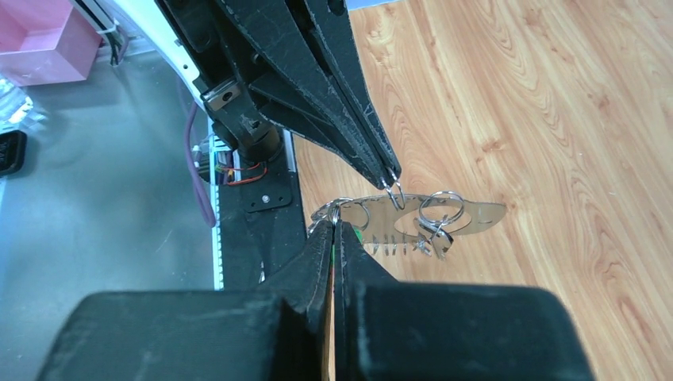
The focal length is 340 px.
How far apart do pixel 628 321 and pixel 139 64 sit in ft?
2.686

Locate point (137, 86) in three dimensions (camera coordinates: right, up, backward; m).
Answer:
(-0.342, 0.179, -0.592)

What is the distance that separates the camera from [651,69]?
509mm

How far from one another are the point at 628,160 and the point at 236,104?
1.705ft

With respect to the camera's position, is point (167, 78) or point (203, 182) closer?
point (203, 182)

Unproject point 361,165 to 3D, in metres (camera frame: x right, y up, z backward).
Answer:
(0.013, 0.011, -0.157)

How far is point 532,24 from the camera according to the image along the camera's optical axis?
56.3cm

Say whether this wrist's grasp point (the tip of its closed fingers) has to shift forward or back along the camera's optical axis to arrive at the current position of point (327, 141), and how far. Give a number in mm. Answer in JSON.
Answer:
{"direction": "forward", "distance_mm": 22}

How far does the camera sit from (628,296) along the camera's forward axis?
39.8 centimetres

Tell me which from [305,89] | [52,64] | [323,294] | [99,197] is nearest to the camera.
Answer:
[323,294]

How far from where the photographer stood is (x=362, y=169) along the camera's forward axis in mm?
161

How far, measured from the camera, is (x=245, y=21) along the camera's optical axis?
0.366 ft

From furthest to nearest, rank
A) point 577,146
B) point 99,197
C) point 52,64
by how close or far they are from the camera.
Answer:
1. point 52,64
2. point 99,197
3. point 577,146

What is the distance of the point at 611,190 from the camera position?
0.447m

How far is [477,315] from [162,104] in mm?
637

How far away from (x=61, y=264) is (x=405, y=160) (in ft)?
1.685

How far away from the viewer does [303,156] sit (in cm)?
51.0

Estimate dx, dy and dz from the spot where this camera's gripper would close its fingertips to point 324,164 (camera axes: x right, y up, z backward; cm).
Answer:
(-0.7, 5.3, -35.3)

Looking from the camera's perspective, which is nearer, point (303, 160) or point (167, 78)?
point (303, 160)

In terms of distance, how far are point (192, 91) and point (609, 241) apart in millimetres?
539

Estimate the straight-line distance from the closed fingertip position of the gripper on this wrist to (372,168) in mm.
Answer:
36

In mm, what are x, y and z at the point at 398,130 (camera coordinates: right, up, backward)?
(99, 87, -512)

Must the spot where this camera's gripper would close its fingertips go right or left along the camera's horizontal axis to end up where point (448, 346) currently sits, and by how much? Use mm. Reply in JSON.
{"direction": "right", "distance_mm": 16}

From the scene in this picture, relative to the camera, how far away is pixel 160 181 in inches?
20.26

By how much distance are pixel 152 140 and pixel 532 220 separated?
0.573m

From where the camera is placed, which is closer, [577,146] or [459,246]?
[459,246]

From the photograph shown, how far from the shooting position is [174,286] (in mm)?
452
